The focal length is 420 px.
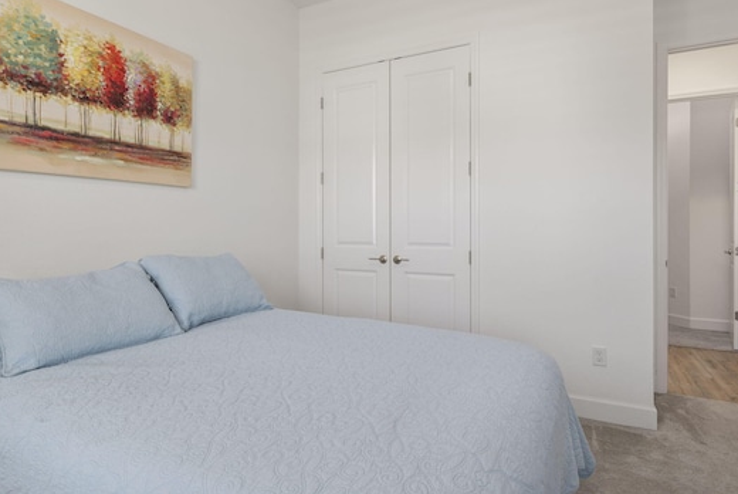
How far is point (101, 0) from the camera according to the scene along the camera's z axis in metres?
1.98

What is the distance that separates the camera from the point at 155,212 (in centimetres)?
226

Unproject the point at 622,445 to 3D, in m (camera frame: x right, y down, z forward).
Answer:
(1.34, 1.05, 2.29)

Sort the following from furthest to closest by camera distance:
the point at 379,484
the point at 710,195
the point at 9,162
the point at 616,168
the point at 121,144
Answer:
1. the point at 710,195
2. the point at 616,168
3. the point at 121,144
4. the point at 9,162
5. the point at 379,484

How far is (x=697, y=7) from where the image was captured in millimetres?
2780

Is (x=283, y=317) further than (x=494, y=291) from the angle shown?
No

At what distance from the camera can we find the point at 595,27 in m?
2.49

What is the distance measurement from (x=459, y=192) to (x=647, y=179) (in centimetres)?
109

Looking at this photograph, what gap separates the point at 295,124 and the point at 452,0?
58.1 inches

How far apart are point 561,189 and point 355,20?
2.00 meters

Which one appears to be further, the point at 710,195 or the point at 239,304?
the point at 710,195

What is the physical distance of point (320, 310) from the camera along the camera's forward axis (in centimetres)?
346

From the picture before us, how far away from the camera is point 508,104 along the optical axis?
2731 millimetres

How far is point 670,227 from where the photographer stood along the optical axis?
488 centimetres

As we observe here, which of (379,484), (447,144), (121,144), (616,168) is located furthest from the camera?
(447,144)

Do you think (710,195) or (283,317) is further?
(710,195)

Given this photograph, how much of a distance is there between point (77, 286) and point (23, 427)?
0.66m

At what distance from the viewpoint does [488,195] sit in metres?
2.81

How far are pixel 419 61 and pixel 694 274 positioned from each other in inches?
158

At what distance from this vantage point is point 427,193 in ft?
9.89

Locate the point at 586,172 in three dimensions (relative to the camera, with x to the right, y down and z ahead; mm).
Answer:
(1319, -454, 2551)

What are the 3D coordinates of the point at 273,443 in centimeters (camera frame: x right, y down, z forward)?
(-21, 43, 92)

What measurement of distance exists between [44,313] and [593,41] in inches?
120
